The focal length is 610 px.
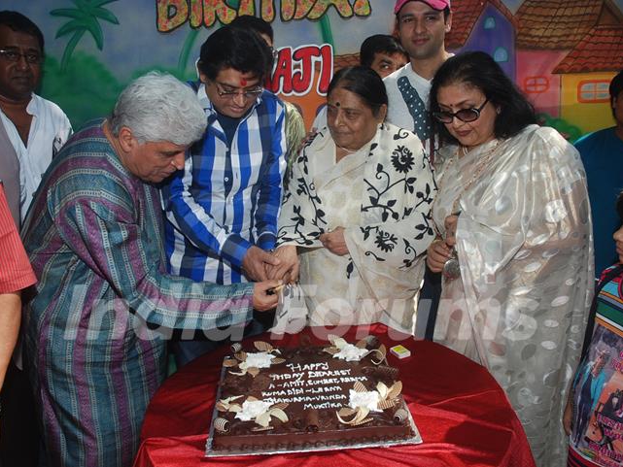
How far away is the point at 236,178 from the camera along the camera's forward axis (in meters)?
2.82

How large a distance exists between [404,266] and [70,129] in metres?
2.46

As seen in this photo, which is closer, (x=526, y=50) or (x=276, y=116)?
(x=276, y=116)

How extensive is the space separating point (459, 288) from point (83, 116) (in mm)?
3485

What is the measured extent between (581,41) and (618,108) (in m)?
1.26

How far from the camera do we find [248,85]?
263cm

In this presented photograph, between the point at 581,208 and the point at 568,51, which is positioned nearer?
the point at 581,208

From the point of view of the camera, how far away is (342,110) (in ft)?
9.10

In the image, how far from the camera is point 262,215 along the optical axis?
2909 millimetres

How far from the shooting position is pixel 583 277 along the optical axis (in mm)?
2645

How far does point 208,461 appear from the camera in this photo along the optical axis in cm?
165

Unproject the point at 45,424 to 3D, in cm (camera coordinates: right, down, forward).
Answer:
(-99, 71, 225)

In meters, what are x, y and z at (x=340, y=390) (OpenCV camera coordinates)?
(0.09, 0.50, 1.96)

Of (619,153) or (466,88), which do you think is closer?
(466,88)

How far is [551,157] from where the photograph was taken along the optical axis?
256 cm

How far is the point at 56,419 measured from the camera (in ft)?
7.33

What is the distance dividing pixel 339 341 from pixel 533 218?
97 centimetres

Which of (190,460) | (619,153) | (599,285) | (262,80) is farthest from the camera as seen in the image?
(619,153)

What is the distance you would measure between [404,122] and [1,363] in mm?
2315

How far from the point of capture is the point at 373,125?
2839 millimetres

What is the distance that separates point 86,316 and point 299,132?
1.62 meters

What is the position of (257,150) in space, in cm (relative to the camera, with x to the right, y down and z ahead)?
(-25, -39, 285)

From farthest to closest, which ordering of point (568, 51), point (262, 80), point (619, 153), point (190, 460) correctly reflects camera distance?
point (568, 51) > point (619, 153) > point (262, 80) > point (190, 460)
